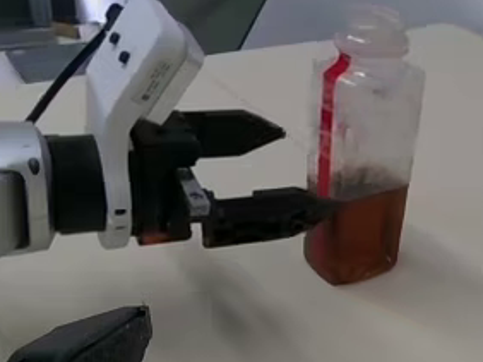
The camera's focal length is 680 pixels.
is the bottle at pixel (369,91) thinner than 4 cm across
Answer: No
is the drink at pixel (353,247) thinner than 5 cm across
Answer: No
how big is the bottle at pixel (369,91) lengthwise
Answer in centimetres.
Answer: I'd say 16 cm.
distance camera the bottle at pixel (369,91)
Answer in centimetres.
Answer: 34 cm or so.
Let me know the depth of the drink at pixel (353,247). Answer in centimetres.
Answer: Estimated at 40 cm.
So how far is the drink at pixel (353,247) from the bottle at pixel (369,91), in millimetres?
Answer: Straight line: 96 mm.
